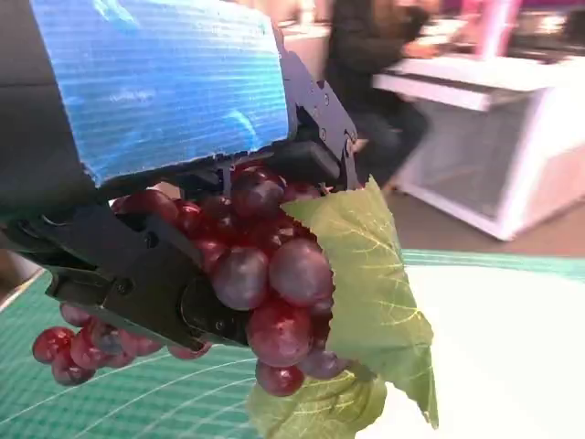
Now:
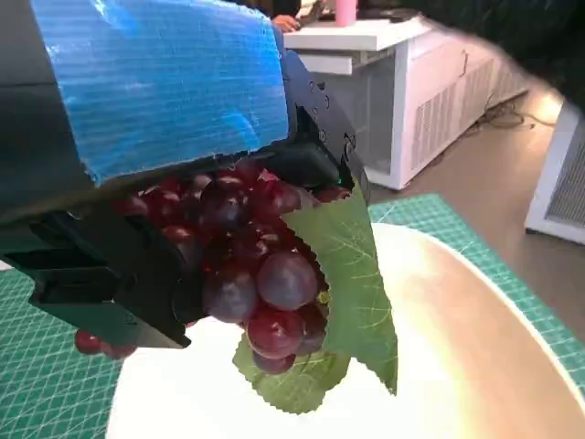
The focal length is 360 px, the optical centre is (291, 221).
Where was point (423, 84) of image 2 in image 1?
[556, 133]
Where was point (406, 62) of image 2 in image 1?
[538, 107]
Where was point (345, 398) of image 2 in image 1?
out of view
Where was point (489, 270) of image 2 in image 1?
out of view
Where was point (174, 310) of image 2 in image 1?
on the gripper
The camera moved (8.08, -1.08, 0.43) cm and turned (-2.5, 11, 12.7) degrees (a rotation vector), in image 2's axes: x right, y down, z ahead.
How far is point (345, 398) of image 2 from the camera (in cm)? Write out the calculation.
In image 1: out of view, so can't triangulate
Depth ≈ 23.3 cm
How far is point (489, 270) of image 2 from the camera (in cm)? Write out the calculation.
In image 1: out of view, so can't triangulate
Depth ≈ 30.7 cm
